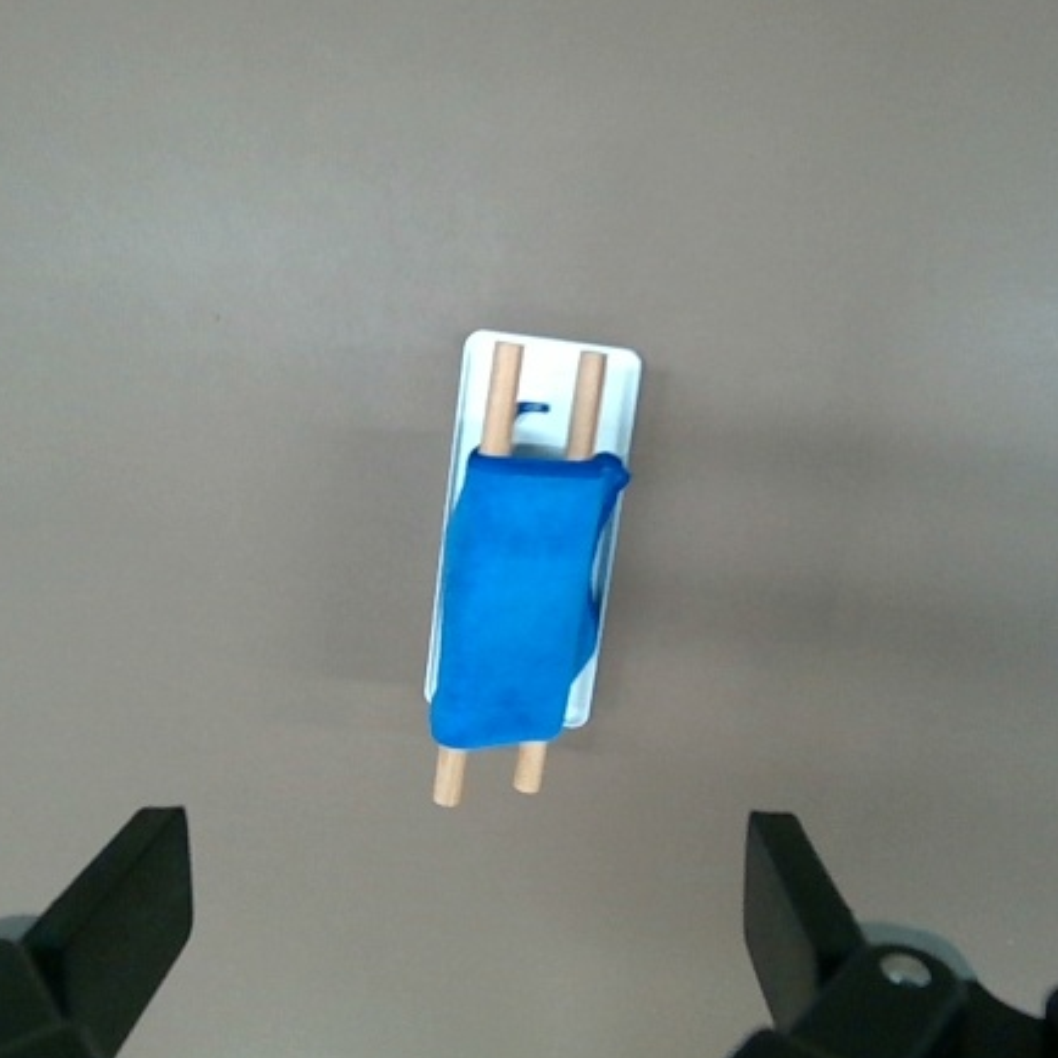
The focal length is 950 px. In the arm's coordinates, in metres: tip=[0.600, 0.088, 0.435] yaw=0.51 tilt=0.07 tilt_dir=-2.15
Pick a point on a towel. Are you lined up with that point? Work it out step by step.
Towel: at (520, 600)
Where the gripper would land: (544, 561)
Error right in the image: about -0.012 m
Error up in the image: about -0.020 m
Image right, in the arm's axes = (cos(yaw), sin(yaw)) = (cos(0.51), sin(0.51)) = (0.873, 0.488)
Image up, in the arm's axes = (-sin(yaw), cos(yaw)) = (-0.488, 0.873)
Move = error right * image right + error up * image up = -0.012 * (0.873, 0.488) + (-0.020) * (-0.488, 0.873) = (-0.001, -0.023) m
Goal = tip + move = (0.600, 0.088) + (-0.001, -0.023) = (0.599, 0.065) m
Length of the move = sqrt((-0.001)^2 + (-0.023)^2) = 0.023 m
Lined up (within 0.02 m)? 0.023 >= 0.02, so no
